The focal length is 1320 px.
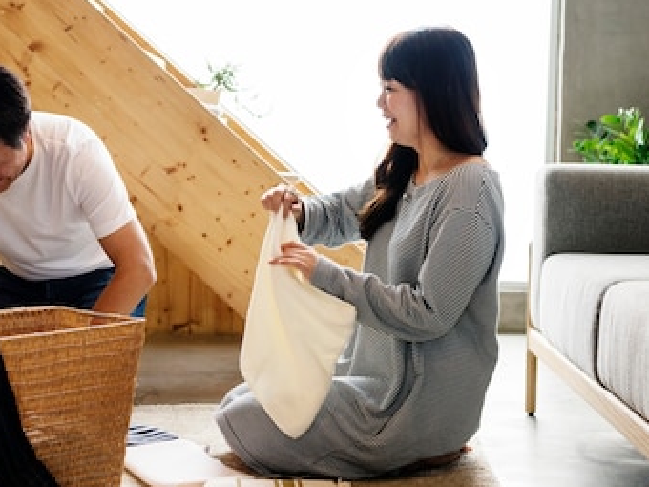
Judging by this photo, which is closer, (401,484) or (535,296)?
(401,484)

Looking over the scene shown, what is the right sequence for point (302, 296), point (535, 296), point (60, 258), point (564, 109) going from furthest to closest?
point (564, 109) → point (535, 296) → point (60, 258) → point (302, 296)

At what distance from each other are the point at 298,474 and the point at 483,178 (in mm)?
783

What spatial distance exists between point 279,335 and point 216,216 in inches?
57.8

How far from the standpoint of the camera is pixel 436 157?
3.01 metres

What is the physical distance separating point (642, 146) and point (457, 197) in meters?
2.54

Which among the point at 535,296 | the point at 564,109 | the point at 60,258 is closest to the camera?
the point at 60,258

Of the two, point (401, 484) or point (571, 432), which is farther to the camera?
point (571, 432)

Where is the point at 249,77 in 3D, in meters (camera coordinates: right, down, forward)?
(-0.33, -0.72, 5.74)

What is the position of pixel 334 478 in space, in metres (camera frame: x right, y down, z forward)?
(0.02, 0.53, 2.95)

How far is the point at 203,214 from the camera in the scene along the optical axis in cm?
433

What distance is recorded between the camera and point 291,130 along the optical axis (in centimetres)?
578

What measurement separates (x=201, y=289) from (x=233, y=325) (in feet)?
0.67

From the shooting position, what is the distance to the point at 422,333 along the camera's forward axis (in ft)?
9.36

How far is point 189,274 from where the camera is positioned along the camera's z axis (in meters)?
5.42

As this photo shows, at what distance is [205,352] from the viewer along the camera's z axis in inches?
197

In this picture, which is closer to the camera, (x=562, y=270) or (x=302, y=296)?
(x=302, y=296)

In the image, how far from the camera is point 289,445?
2934 millimetres

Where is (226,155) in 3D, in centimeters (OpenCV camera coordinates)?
(-32, -28, 428)

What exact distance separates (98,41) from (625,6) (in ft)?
7.92

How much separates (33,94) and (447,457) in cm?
203

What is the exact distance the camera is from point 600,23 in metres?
5.58

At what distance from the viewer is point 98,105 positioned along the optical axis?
430 cm
